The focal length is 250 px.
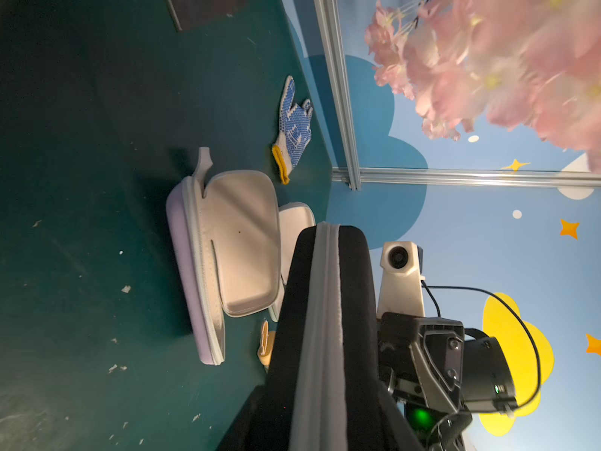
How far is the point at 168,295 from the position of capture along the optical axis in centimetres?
24.9

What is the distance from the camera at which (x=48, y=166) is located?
6.43 inches

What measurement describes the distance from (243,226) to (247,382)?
25.6 centimetres

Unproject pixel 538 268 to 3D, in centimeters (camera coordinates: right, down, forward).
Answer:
(66.0, 11.1, 64.9)

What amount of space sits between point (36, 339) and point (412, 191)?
2.762 ft

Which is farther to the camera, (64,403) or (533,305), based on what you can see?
(533,305)

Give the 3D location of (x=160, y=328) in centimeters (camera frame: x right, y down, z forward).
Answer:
(-13.1, 9.1, 24.2)

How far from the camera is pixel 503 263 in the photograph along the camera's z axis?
0.674 m

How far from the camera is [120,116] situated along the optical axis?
201 mm

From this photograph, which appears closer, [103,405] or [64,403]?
[64,403]

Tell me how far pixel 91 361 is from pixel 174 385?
99 millimetres

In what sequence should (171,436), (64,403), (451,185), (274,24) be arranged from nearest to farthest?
1. (64,403)
2. (171,436)
3. (274,24)
4. (451,185)

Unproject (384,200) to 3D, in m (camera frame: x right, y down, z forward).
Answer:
(0.277, -0.073, 0.815)

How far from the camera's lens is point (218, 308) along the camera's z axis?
303 millimetres

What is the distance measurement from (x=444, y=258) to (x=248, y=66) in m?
0.682

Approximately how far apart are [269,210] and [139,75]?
0.162 m

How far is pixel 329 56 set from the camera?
44.6 cm

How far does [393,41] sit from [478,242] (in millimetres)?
628

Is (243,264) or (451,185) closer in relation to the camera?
(243,264)

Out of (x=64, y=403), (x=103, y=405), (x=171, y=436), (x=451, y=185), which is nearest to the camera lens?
(x=64, y=403)

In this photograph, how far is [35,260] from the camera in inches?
6.23

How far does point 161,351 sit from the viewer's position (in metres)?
0.244

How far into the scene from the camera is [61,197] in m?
0.169
